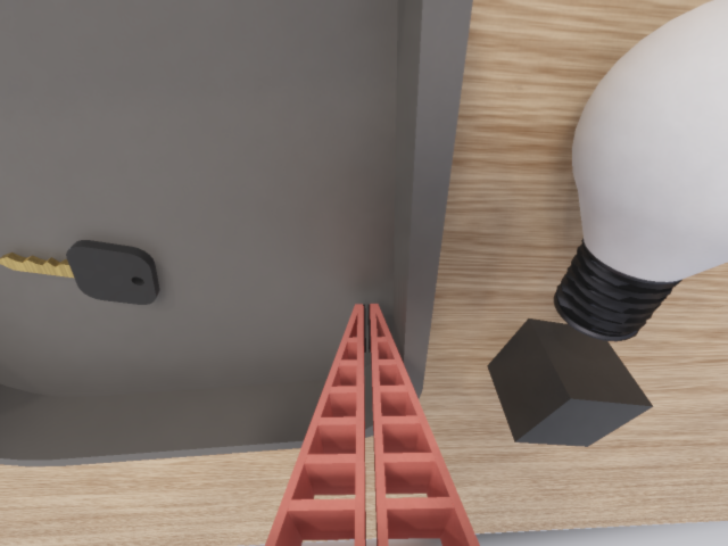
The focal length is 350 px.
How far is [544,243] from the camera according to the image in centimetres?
12.8

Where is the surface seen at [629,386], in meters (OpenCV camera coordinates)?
(0.107, 0.046, 0.141)

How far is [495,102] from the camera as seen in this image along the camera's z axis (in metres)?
0.09

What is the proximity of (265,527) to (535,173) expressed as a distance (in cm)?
42.5

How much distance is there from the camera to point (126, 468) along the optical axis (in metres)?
0.24

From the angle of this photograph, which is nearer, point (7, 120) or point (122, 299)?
point (7, 120)

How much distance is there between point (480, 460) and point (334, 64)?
287mm

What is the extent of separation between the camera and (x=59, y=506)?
0.29m

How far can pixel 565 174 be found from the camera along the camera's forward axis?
0.359 ft

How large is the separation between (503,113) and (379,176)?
0.04 m

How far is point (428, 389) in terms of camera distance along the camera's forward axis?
0.636 ft

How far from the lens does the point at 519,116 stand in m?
0.10

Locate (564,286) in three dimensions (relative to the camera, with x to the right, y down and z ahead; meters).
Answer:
(0.064, 0.004, 0.111)

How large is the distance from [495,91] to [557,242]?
0.06 m

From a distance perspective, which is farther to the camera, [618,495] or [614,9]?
[618,495]

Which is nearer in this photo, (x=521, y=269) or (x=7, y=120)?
(x=7, y=120)

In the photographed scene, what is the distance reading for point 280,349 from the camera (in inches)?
6.19
